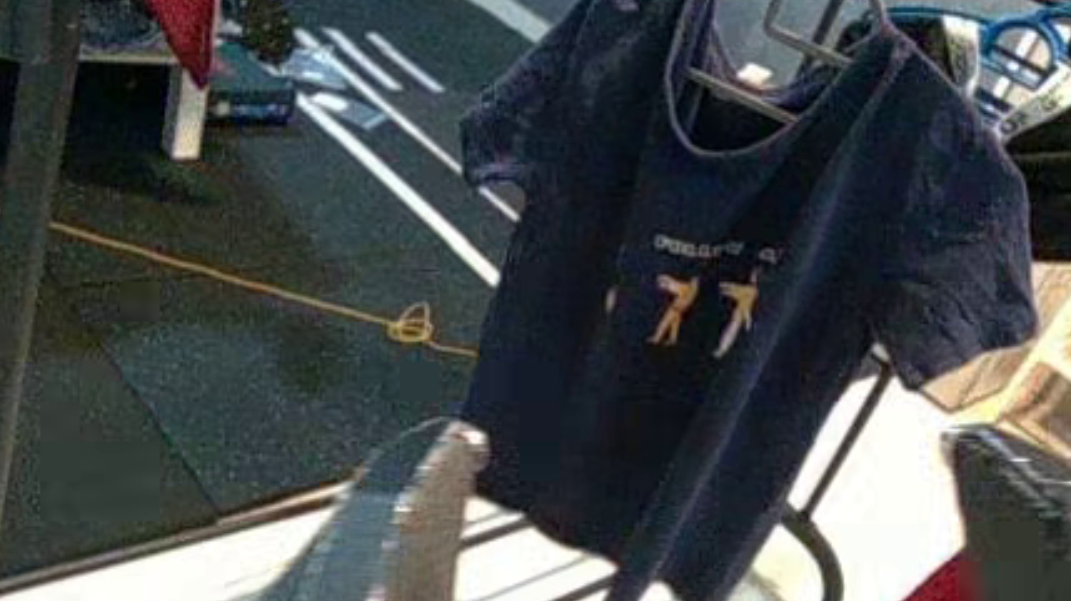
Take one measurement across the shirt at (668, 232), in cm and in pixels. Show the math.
Actual span ≈ 36.5 cm
Edge pixels: (520, 66), (825, 409)
Span in the image = sqrt((825 - 520)^2 + (409 - 66)^2) = 459 px
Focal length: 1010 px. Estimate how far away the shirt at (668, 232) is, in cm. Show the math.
Depth = focal length * actual span / span in the image = 1010 * 36.5 / 459 = 80.3 cm
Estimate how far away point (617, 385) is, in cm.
81.2
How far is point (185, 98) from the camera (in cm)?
160.5
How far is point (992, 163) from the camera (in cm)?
71.9
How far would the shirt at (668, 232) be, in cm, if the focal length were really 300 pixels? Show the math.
Depth = focal length * actual span / span in the image = 300 * 36.5 / 459 = 23.9 cm
